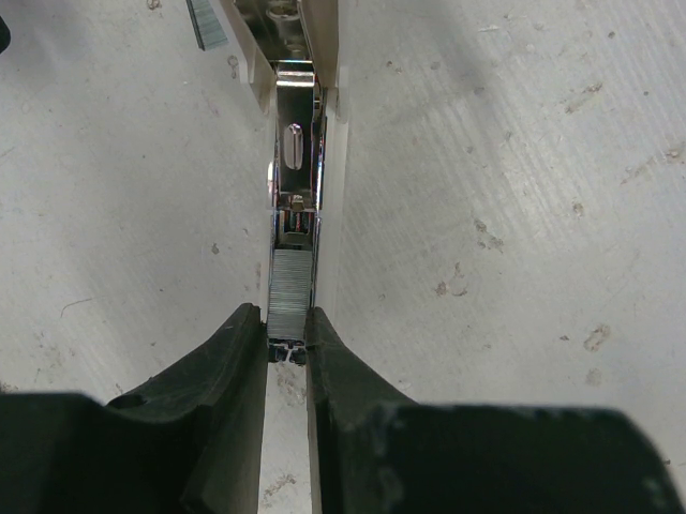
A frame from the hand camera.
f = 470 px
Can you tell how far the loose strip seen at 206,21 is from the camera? 0.167 m.
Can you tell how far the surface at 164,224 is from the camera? 0.183 m.
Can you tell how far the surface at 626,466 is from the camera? 0.032 m.
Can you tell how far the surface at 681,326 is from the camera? 0.187 m.
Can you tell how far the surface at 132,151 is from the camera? 0.177 m.
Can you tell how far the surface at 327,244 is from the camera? 0.181 m.
